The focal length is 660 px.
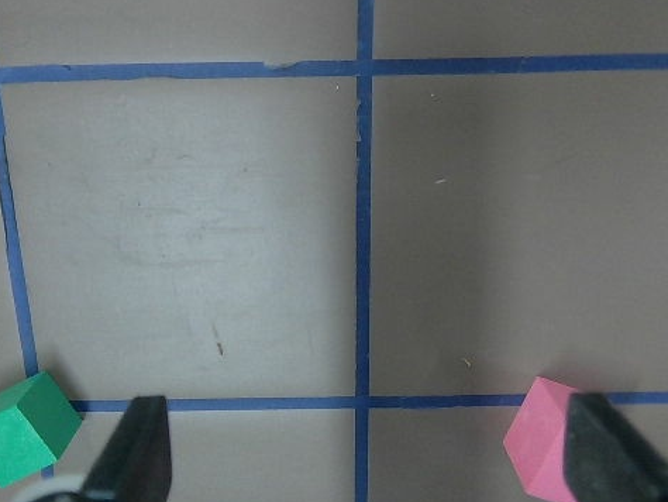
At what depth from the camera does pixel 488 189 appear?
43.9cm

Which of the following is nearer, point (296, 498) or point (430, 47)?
point (430, 47)

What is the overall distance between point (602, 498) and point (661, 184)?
36.6 centimetres

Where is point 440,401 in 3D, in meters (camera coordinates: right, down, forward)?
(0.077, 0.109, 0.482)

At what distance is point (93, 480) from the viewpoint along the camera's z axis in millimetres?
110

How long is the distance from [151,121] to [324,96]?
113mm

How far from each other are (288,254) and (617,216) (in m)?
0.22

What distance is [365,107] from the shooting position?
16.62 inches

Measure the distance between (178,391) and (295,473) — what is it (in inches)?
4.27

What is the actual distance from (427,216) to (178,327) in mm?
190

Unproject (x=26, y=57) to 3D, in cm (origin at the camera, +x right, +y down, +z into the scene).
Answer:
(-19.4, -12.2, 40.9)

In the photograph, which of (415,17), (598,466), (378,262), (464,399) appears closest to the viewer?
(598,466)

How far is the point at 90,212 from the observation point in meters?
0.44

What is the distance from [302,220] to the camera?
443 millimetres

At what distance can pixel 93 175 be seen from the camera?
0.43m

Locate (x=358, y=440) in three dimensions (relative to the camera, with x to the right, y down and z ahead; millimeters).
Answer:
(18, 141, 491)

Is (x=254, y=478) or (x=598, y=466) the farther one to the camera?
(x=254, y=478)

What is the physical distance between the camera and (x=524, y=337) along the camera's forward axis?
470 millimetres

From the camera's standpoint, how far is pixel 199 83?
41.6cm

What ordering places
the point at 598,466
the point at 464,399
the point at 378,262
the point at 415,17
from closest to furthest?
the point at 598,466 → the point at 415,17 → the point at 378,262 → the point at 464,399

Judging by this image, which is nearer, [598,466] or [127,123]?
[598,466]

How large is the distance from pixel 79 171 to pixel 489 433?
13.56 inches

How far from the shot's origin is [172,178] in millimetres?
433
